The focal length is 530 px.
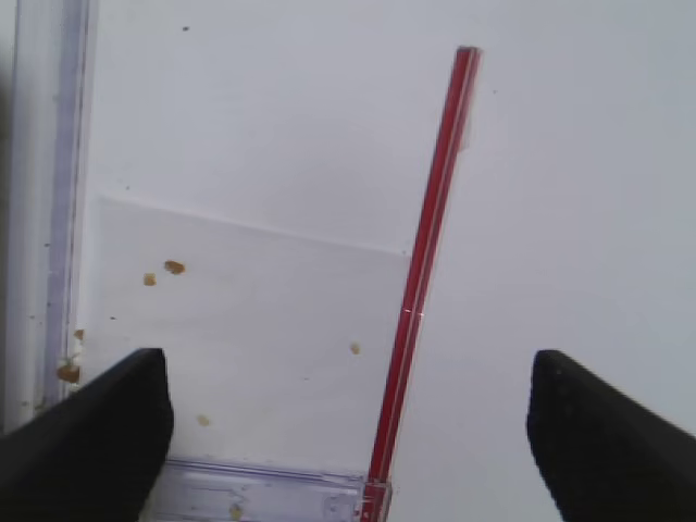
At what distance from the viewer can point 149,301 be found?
24.9 cm

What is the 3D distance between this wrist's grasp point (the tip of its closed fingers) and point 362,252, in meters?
0.133

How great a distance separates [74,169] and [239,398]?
0.428ft

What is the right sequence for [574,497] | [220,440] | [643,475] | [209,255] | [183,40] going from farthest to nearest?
[220,440]
[209,255]
[183,40]
[574,497]
[643,475]

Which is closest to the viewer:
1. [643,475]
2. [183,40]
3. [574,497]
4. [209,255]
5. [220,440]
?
[643,475]

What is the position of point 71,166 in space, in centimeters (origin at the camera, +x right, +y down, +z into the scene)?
(-12.2, -3.4, 23.3)

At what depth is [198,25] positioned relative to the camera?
0.733ft

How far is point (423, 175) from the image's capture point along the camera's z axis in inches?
9.54

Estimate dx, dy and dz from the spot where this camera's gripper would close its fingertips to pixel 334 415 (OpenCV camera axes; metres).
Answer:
(-0.008, 0.053, 0.148)

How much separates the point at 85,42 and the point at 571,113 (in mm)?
211

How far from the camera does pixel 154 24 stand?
0.222 m

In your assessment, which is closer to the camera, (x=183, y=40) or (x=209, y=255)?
(x=183, y=40)

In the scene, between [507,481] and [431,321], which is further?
[507,481]

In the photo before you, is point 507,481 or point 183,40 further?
point 507,481

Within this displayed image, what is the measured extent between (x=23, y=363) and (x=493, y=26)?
26.1cm

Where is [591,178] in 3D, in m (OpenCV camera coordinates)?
(0.111, -0.030, 0.246)

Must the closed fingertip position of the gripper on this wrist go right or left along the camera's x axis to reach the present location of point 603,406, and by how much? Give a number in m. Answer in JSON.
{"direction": "right", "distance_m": 0.043}

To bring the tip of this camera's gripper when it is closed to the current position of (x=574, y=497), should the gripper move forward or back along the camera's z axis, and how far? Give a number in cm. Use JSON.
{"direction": "back", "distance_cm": 2.0}

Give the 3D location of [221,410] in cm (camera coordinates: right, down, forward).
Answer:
(-6.4, 8.2, 26.4)

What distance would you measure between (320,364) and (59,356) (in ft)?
0.401

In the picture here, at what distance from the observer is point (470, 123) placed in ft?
0.781

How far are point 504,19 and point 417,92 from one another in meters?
0.047

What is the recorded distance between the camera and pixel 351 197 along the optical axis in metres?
0.243

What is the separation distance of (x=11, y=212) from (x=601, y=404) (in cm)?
24.3

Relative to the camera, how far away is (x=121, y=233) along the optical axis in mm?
241

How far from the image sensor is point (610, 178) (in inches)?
9.72

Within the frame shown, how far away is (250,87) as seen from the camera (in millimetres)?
230
